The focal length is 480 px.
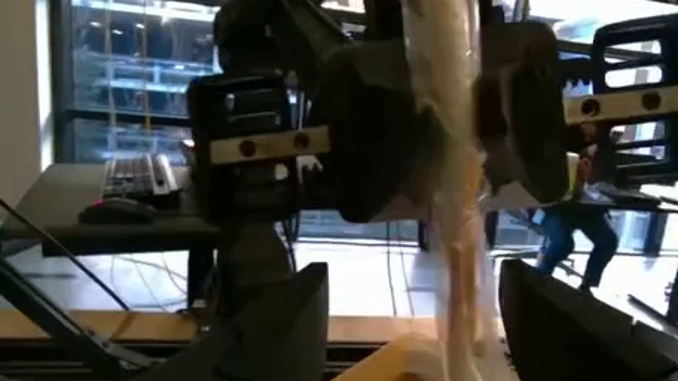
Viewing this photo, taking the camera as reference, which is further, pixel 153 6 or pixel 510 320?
pixel 153 6

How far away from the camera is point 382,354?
21.36 inches

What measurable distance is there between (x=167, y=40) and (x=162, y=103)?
435mm

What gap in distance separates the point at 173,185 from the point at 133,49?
275.9cm

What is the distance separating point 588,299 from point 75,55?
12.956 feet

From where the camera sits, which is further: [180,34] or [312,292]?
[180,34]

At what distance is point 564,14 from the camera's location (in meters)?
3.410

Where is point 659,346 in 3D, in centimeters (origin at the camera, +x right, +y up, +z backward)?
(4.4, -2.1, -6.2)

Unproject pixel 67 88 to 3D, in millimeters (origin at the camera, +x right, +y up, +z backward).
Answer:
(-1884, 711, -3489)

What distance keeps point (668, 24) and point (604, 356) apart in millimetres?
146

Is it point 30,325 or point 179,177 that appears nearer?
point 30,325

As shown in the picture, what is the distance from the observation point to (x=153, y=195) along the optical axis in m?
1.013

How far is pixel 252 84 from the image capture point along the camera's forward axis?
182 millimetres

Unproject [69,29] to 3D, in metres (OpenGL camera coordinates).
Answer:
(-1.821, 1.094, -3.389)

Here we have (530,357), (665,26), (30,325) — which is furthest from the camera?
(30,325)

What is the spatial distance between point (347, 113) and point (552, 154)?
0.223ft

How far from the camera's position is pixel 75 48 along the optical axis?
3426 millimetres

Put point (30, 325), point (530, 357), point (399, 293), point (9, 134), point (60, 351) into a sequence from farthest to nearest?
point (9, 134) > point (399, 293) > point (30, 325) > point (60, 351) > point (530, 357)

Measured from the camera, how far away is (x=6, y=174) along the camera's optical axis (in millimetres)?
3310

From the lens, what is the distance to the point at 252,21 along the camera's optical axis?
468mm

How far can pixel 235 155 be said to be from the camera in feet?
0.594

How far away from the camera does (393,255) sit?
3.676 meters

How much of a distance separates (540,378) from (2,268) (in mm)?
570
